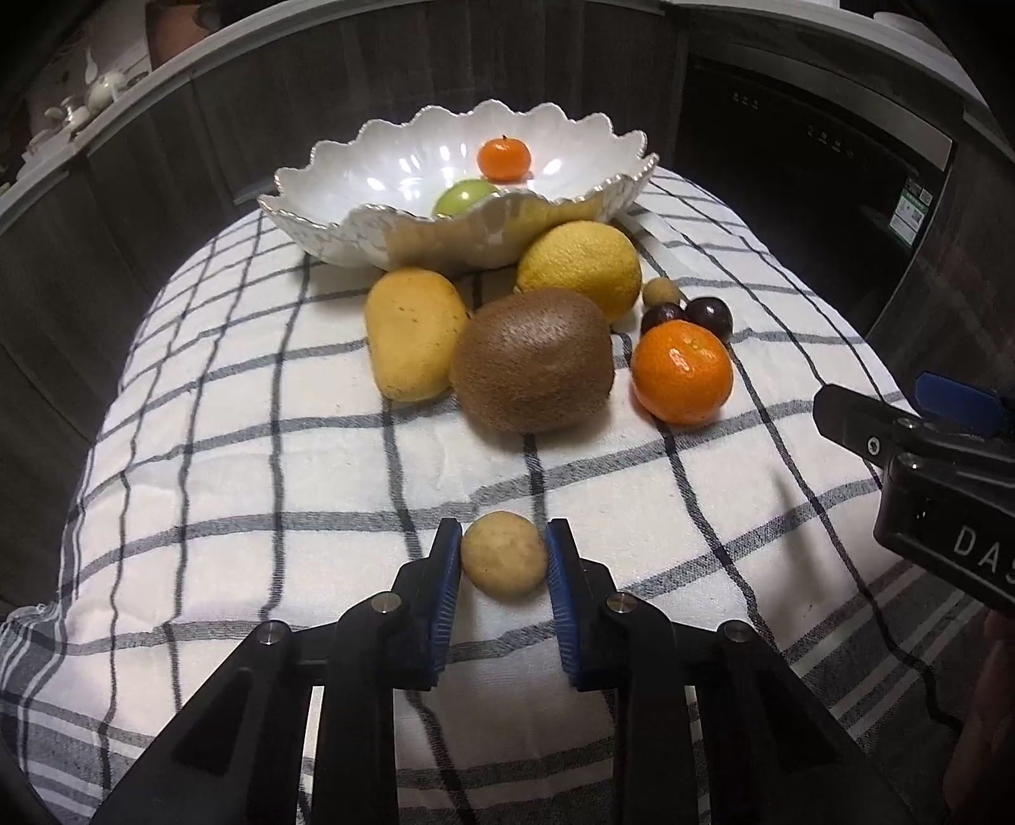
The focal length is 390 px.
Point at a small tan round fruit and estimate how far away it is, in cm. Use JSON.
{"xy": [504, 554], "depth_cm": 10.3}
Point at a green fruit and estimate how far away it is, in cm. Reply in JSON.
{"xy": [466, 196], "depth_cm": 19.5}
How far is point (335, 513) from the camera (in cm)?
14.4
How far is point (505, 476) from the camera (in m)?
0.151
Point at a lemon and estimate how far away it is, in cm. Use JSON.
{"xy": [580, 270], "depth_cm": 16.1}
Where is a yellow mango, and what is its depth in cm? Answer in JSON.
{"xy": [413, 333], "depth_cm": 15.7}
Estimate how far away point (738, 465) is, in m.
0.149
